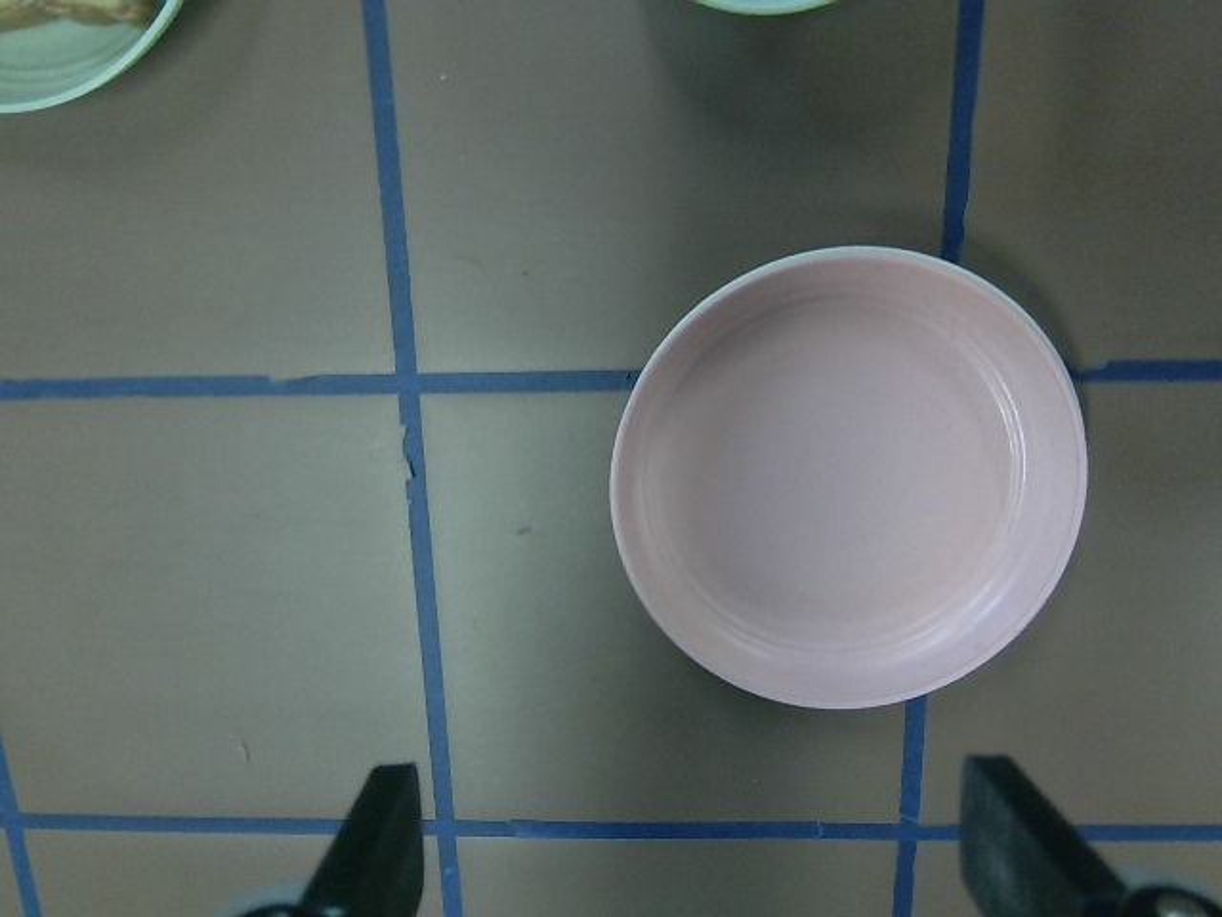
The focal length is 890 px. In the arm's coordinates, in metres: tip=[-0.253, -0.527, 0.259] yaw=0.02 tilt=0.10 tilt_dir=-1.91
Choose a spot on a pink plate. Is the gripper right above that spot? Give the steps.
Pink plate: pixel (850, 459)
Spot straight below the gripper: (665, 480)
Offset right in the picture ≈ 0.082 m
Offset up in the picture ≈ 0.007 m
Picture right, in the arm's axes = (cos(yaw), sin(yaw)) = (cos(0.02), sin(0.02)) = (1.000, 0.020)
Picture up, in the arm's axes = (-sin(yaw), cos(yaw)) = (-0.020, 1.000)
Move = offset right × picture right + offset up × picture up = 0.082 × (1.000, 0.020) + 0.007 × (-0.020, 1.000) = (0.082, 0.009) m
Goal = tip + move = (-0.253, -0.527) + (0.082, 0.009) = (-0.171, -0.518) m
Length of the move = √(0.082² + 0.009²) = 0.082 m
Lined up (within 0.02 m)? 0.082 ≥ 0.02, so no
